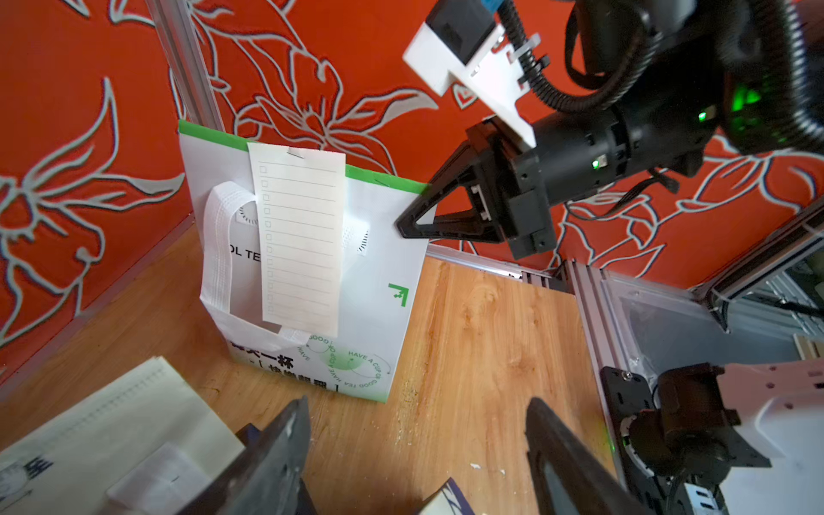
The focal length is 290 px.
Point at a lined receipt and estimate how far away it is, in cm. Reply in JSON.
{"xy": [298, 185], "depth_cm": 21.9}
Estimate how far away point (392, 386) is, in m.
0.39
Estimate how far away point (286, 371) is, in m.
0.36
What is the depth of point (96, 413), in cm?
11.5
